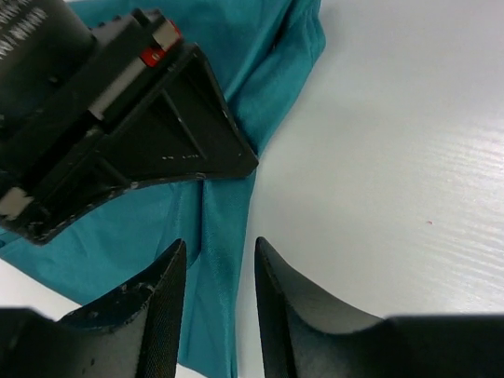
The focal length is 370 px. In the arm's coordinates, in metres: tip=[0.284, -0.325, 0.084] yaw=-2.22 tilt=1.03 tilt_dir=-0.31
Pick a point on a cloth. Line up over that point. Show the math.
Cloth: pixel (258, 32)
Where the gripper would land: (278, 239)
Gap right in the image ≈ -0.004 m
Gap up in the image ≈ 0.118 m
Image right, in the arm's axes = (cos(yaw), sin(yaw)) = (cos(-2.22), sin(-2.22)) = (-0.605, -0.797)
Image up, in the arm's axes = (-sin(yaw), cos(yaw)) = (0.797, -0.605)
Move = gap right × image right + gap up × image up = -0.004 × (-0.605, -0.797) + 0.118 × (0.797, -0.605) = (0.096, -0.068) m
Goal = tip + move = (0.284, -0.325) + (0.096, -0.068) = (0.380, -0.393) m
Distance to move = √(0.096² + (-0.068)²) = 0.118 m
Lined up already (within 0.02 m)? 0.118 ≥ 0.02, so no
